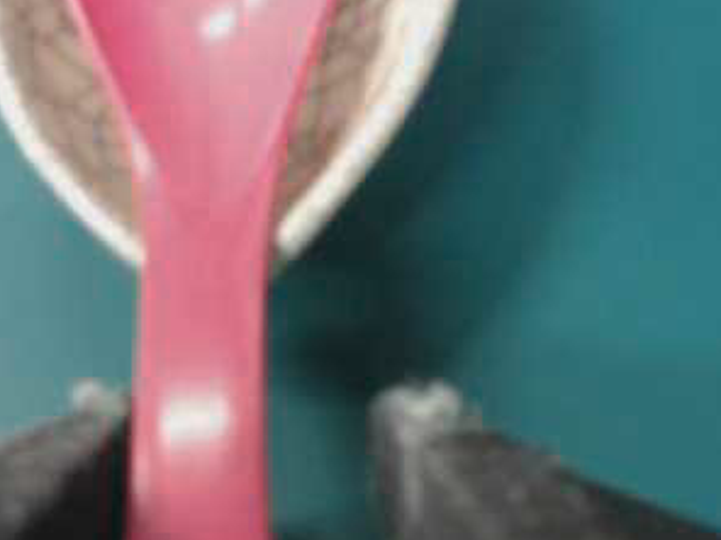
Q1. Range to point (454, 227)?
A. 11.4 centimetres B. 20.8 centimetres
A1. B

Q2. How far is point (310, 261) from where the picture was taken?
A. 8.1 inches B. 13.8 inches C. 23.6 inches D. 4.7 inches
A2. A

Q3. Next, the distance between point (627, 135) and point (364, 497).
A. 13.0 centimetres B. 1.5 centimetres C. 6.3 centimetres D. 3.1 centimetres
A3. C

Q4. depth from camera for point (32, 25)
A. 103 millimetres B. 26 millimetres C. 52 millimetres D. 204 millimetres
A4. D

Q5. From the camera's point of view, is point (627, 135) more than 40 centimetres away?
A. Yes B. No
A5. B

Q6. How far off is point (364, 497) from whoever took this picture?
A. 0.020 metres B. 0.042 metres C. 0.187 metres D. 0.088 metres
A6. C

